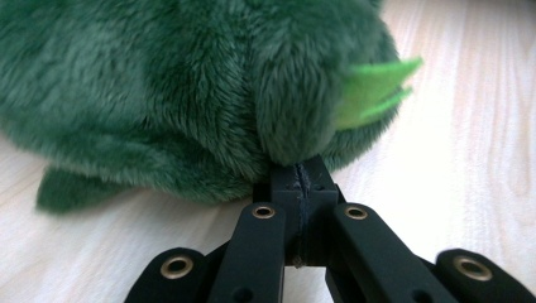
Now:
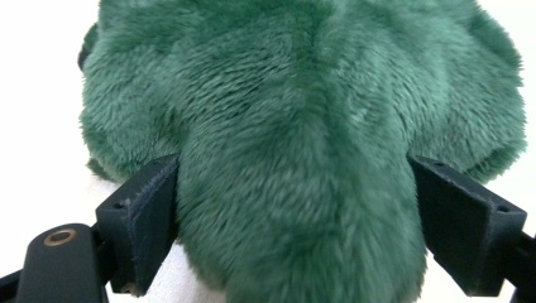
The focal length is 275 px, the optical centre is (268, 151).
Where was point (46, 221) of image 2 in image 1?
out of view
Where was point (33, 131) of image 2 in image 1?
out of view
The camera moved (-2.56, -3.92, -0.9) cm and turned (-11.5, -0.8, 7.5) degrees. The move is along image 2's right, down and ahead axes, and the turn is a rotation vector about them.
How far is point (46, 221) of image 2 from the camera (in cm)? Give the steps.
Same point in image 1: out of view, so can't triangulate
Estimated depth: about 12.3 cm
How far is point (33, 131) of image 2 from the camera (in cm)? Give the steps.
Same point in image 1: out of view, so can't triangulate
Estimated depth: about 13.4 cm
